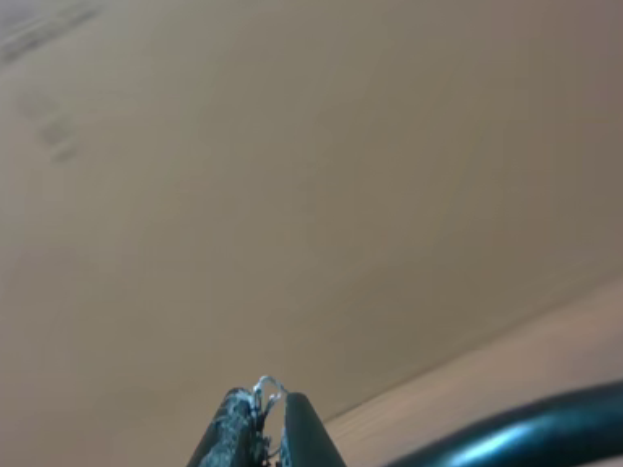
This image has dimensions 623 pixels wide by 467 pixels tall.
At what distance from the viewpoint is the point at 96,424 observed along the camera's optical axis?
663mm

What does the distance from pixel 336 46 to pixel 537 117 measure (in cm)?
26.5

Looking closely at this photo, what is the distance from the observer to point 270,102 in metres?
0.528

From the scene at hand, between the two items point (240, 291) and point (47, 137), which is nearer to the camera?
point (47, 137)

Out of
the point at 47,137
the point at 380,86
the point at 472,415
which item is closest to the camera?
the point at 47,137

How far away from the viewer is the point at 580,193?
699mm

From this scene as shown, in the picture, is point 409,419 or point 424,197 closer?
point 424,197

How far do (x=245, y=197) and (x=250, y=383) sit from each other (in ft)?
0.894

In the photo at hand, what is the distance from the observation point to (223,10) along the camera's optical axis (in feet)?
1.546

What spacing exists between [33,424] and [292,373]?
1.094ft

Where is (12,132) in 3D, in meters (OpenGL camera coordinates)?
(-0.279, 0.094, -0.470)

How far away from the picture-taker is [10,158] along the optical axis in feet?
1.578

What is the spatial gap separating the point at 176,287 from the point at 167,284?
0.035ft

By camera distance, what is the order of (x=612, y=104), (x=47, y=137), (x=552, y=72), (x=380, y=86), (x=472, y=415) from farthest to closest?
(x=472, y=415), (x=612, y=104), (x=552, y=72), (x=380, y=86), (x=47, y=137)

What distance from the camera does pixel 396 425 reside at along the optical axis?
0.727 meters

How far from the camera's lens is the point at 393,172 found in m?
0.607

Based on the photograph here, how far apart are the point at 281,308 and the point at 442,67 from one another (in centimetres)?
33.5

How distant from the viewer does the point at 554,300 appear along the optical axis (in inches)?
30.58

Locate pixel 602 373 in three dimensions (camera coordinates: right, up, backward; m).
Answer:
(0.360, -0.174, -0.674)

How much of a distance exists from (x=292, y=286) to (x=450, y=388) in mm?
276

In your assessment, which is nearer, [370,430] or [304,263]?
[304,263]

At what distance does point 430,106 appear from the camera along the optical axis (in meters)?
0.581

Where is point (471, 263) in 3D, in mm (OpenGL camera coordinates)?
(208, -39, -705)
